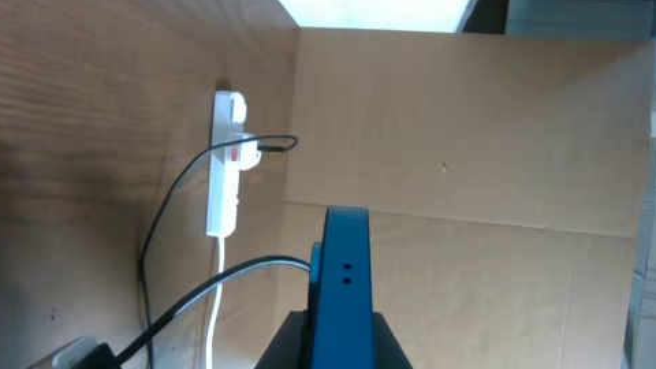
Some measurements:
[request] which one is more distant the point at <94, 343> or the point at <222, 231>
[reply] the point at <222, 231>
[request] which one is more distant the point at <529, 19> or the point at <17, 182>
[reply] the point at <529, 19>
[request] which one is more distant the point at <70, 353> or the point at <373, 193>
[reply] the point at <373, 193>
[request] Estimate the distance from the camera to the point at <362, 40>.
[reply] 100.0 cm
